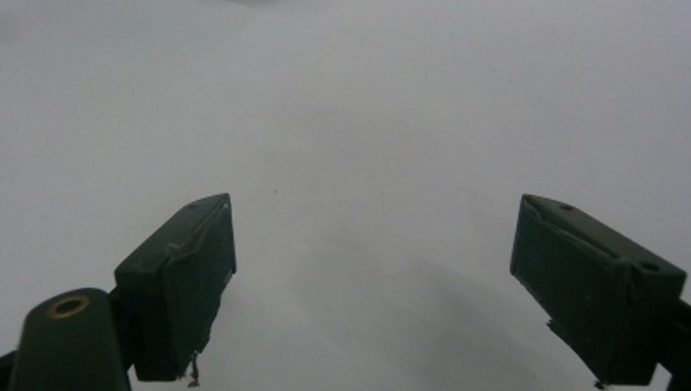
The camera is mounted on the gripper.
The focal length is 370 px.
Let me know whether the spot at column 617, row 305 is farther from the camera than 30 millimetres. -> Yes
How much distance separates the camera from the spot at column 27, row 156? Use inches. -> ~6.1 inches
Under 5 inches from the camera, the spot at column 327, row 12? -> No
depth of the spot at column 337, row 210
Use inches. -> ~5.6 inches
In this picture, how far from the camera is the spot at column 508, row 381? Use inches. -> ~4.4 inches
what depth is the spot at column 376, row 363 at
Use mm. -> ~115 millimetres
